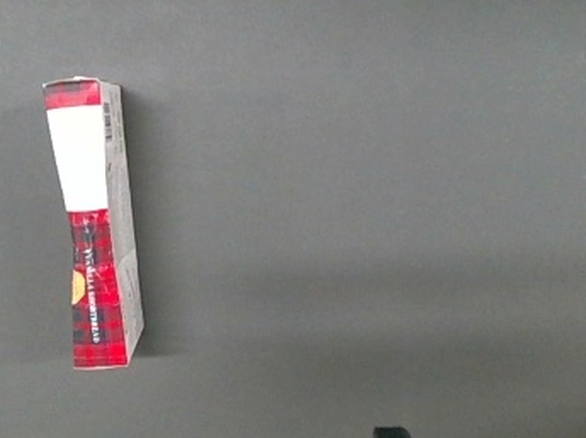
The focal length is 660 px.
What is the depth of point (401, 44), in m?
0.508
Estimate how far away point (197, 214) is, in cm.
53.4
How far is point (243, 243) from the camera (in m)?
0.540
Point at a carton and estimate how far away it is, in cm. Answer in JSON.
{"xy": [95, 224], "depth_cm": 47.9}
